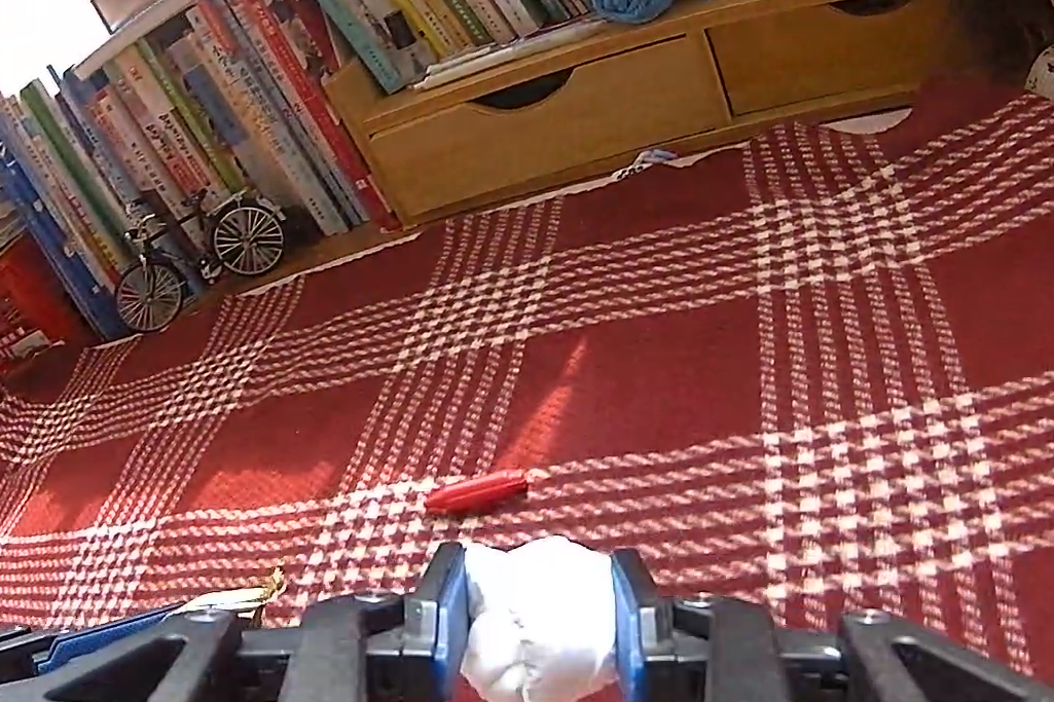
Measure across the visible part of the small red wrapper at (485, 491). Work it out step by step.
Physical span ≈ 4.5 cm
Edge pixels: (425, 505), (527, 482)
Span in pixels = √((527 − 425)² + (505 − 482)²) = 105 px
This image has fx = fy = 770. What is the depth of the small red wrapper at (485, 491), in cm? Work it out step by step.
Depth = focal length × physical span / span in pixels = 770 × 4.5 / 105 = 33.0 cm
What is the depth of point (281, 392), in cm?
44.9
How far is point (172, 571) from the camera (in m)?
0.37
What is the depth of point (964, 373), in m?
0.27
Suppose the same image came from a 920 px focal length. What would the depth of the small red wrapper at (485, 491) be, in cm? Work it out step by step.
Depth = focal length × physical span / span in pixels = 920 × 4.5 / 105 = 39.4 cm
